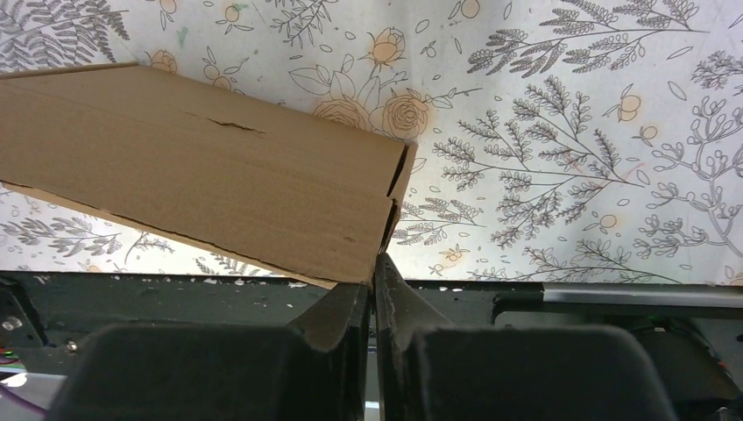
Imagine arms parked at each side of the frame. Which arm, left or right, would need to stretch more to reach the box @ (217,170)?
Options: right | left
Answer:
right
To set a cup down as far from the floral cloth @ (563,101) as possible, which side of the image should it go on, right or left?
Options: left | right
Answer:
left
